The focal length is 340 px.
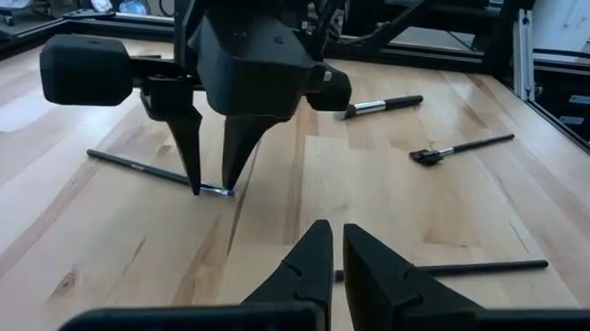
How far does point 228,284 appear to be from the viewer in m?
0.198

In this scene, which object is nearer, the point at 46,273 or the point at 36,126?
the point at 46,273

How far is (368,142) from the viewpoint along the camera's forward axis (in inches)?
13.85

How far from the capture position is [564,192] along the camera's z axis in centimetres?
30.0

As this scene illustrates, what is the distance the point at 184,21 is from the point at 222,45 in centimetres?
6.2

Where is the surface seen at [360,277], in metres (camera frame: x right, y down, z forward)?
(0.016, 0.027, 0.081)

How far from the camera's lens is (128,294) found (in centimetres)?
18.9

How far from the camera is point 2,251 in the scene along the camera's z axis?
208mm

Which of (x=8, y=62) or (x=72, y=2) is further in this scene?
(x=72, y=2)

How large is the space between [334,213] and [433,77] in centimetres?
39.7

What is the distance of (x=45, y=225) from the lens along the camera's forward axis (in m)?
0.228

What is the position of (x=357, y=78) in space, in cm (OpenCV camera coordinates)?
(9.4, -13.2, 51.6)

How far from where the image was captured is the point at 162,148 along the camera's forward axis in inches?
12.39

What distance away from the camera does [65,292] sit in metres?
0.187

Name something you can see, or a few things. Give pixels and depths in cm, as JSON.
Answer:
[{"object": "thin brush", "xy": [143, 169], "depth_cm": 28.3}]

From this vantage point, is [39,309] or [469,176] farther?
[469,176]

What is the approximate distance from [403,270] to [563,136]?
0.455 metres

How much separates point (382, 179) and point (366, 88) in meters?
0.220
